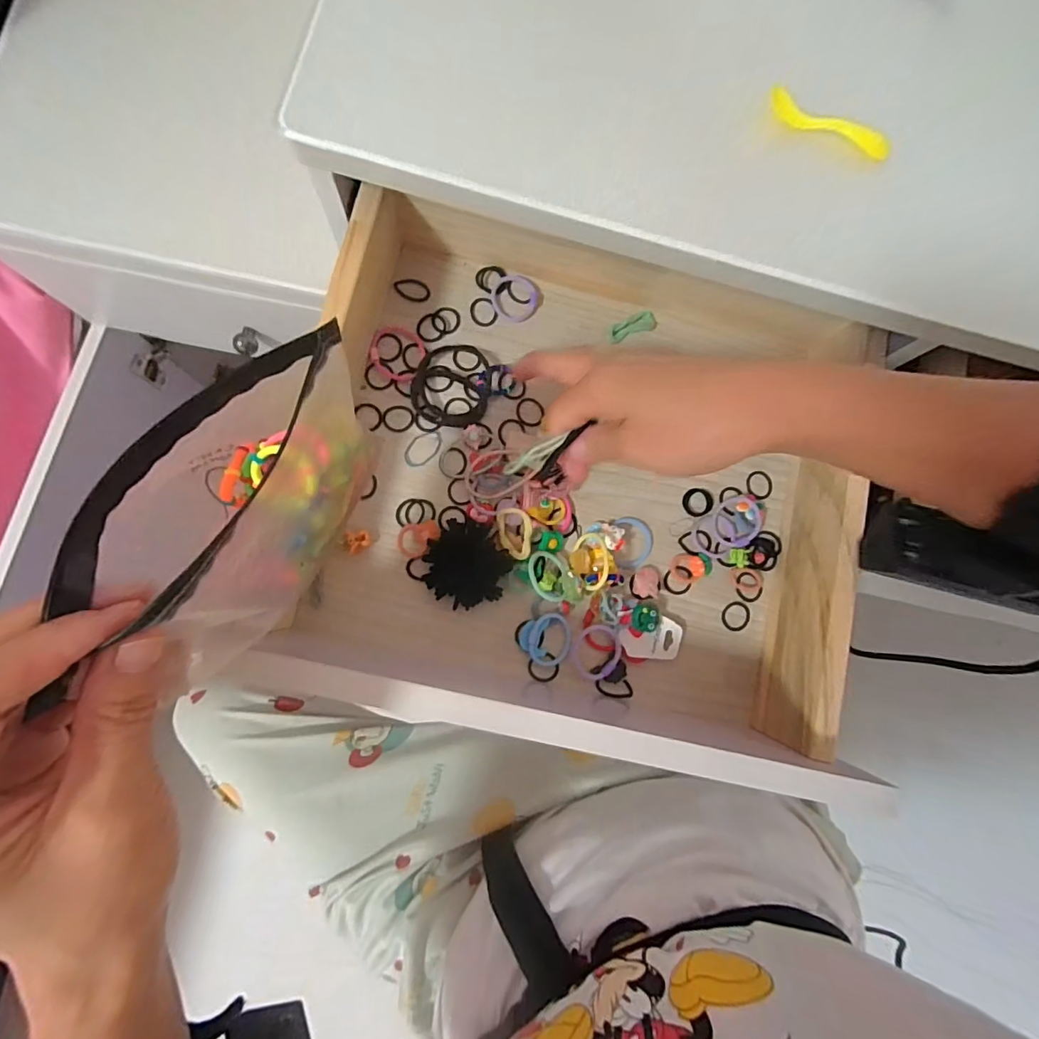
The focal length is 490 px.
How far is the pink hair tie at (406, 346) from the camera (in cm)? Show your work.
Opposite edges: (374, 334), (420, 363)
Real span ≈ 3.9 cm
Span in the image = √((420 − 374)² + (363 − 334)²) = 54 px
Distance from the camera = focal length × real span / span in the image = 490 × 3.9 / 54 = 35.4 cm
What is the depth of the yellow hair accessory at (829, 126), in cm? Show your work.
Opposite edges: (769, 101), (889, 156)
Real span ≈ 7.4 cm
Span in the image = √((889 − 769)² + (156 − 101)²) = 132 px
Distance from the camera = focal length × real span / span in the image = 490 × 7.4 / 132 = 27.5 cm
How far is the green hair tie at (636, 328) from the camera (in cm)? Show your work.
Opposite edges: (609, 335), (656, 318)
Real span ≈ 3.7 cm
Span in the image = √((656 − 609)² + (335 − 318)²) = 50 px
Distance from the camera = focal length × real span / span in the image = 490 × 3.7 / 50 = 36.3 cm
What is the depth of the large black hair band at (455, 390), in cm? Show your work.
Opposite edges: (451, 345), (451, 428)
Real span ≈ 5.9 cm
Span in the image = 428 − 345 = 83 px
Distance from the camera = focal length × real span / span in the image = 490 × 5.9 / 83 = 34.8 cm
